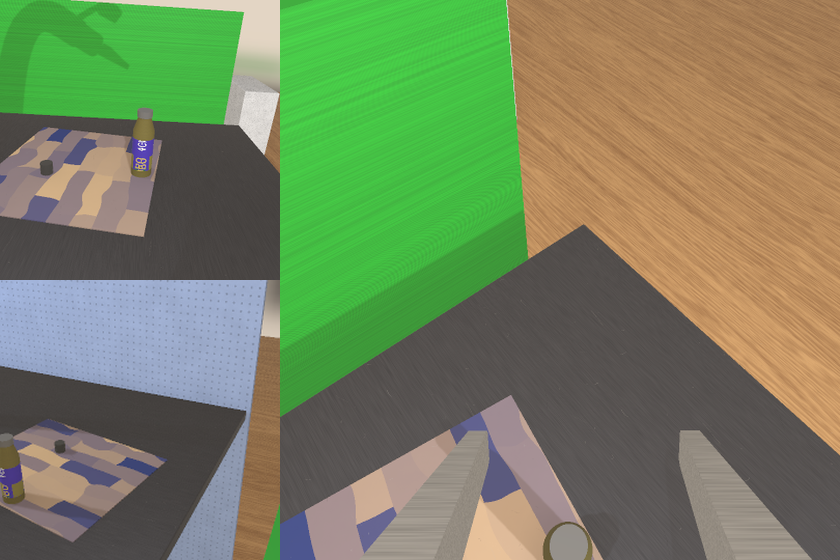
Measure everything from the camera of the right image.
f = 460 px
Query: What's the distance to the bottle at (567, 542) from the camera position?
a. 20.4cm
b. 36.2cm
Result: b.
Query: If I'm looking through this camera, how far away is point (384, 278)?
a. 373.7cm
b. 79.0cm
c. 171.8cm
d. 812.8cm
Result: b.
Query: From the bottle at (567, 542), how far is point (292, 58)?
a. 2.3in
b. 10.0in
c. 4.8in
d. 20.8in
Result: d.
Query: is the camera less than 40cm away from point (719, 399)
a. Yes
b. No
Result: b.
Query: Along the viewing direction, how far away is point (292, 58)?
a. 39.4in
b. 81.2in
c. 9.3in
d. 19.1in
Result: d.
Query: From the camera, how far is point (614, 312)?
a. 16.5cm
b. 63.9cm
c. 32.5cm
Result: b.
